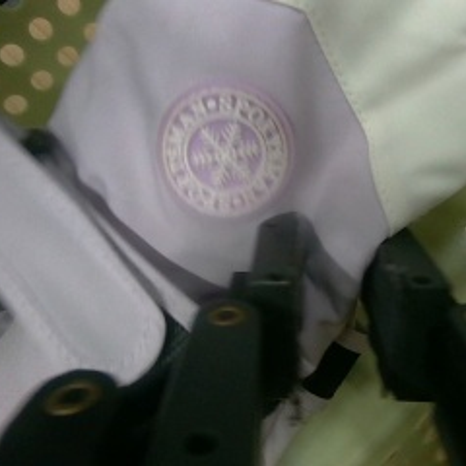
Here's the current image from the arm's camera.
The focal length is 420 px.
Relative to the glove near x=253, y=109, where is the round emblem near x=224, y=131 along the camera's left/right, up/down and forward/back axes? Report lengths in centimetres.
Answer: left by 0.6, down by 0.4 and forward by 0.1
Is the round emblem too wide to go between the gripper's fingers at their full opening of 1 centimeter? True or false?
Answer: true
